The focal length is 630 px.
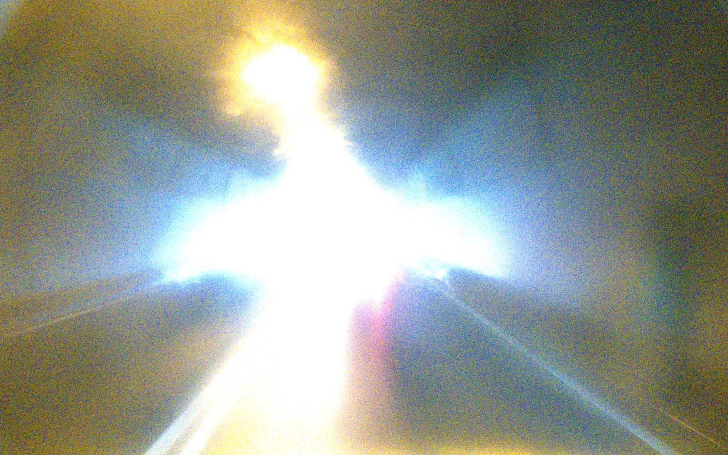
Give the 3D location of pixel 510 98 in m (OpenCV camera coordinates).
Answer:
(3.29, -2.77, 14.22)

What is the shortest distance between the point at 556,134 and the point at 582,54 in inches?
91.9

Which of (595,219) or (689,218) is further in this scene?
(595,219)

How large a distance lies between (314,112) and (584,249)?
11.6 meters

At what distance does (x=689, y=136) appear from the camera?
24.8ft

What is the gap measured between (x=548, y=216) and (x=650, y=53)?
16.6 ft

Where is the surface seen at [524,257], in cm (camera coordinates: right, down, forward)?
(369, 66, 1449)

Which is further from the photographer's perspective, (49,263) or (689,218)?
(49,263)

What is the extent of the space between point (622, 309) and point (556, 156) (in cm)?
414

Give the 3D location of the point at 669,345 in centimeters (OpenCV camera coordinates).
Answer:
(360, 132, 742)

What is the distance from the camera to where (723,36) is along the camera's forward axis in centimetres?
648

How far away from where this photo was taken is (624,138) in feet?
29.8

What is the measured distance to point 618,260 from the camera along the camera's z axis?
30.4 ft

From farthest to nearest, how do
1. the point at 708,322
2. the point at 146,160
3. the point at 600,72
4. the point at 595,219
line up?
the point at 146,160 > the point at 595,219 > the point at 600,72 > the point at 708,322

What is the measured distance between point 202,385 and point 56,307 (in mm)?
5688

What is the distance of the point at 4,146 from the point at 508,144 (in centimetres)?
1085

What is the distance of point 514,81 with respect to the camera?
1364 centimetres

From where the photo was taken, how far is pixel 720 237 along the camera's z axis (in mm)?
6662

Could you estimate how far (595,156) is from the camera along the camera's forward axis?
404 inches

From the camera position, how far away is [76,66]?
13.0 metres

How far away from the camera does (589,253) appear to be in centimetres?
1039

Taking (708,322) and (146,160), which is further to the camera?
(146,160)

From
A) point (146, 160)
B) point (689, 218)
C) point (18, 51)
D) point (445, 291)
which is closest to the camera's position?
point (689, 218)
